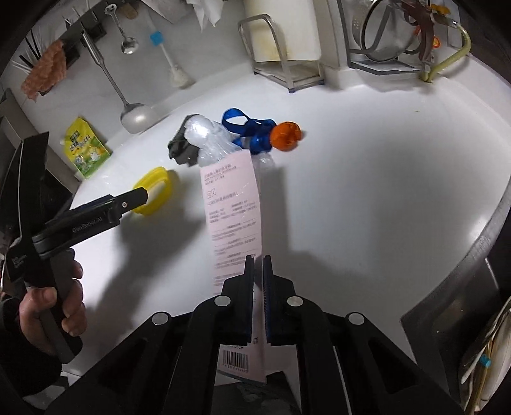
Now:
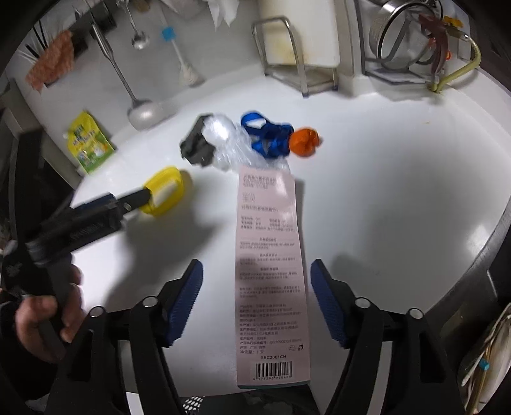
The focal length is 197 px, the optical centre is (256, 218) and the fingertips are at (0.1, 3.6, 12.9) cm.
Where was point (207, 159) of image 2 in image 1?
[193, 158]
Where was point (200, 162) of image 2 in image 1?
[187, 162]
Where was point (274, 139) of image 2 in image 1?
[255, 135]
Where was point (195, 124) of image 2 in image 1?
[182, 125]
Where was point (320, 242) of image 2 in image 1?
[305, 234]
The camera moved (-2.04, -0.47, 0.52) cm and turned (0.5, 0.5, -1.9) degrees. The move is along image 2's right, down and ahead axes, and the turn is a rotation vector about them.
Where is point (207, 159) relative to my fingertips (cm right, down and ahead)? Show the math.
In image 1: (193, 158)
Lens distortion: too large to triangulate
Depth by eye ≈ 25.7 cm
Right of the camera ≈ -6.8 cm
Down from the camera ≈ -8.1 cm
Offset = (right, down, depth) - fingertips = (-6.8, -8.1, 25.7) - (0.1, 3.6, 12.9) = (-6.9, -11.7, 12.8) cm
Between the fingers? no
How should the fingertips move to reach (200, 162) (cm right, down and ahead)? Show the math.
In image 1: (187, 162)
Lens distortion: too large to triangulate
Depth by eye ≈ 26.0 cm
Right of the camera ≈ -7.8 cm
Down from the camera ≈ -7.8 cm
Offset = (right, down, depth) - fingertips = (-7.8, -7.8, 26.0) - (0.1, 3.6, 12.9) = (-7.9, -11.4, 13.1) cm
Between the fingers? no
